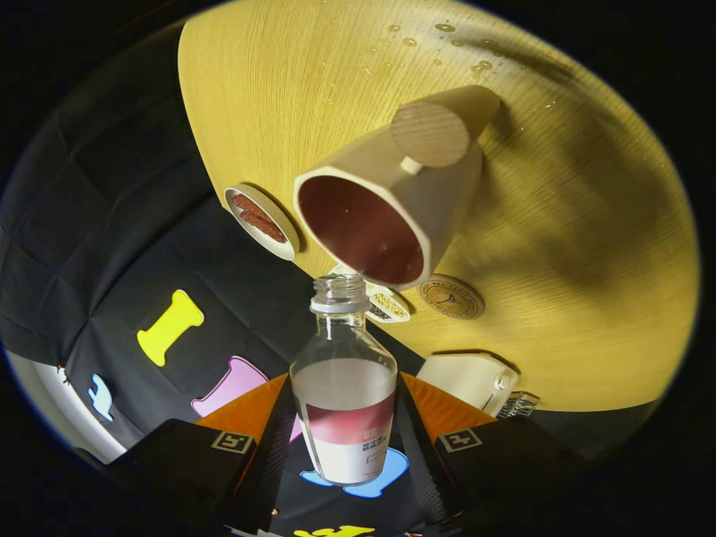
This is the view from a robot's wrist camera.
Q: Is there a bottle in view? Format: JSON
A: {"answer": true}
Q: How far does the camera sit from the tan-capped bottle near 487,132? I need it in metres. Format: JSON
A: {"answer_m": null}
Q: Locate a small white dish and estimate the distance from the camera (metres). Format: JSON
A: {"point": [260, 220], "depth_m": 0.470}
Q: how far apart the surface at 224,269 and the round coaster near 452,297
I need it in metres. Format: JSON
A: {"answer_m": 0.675}
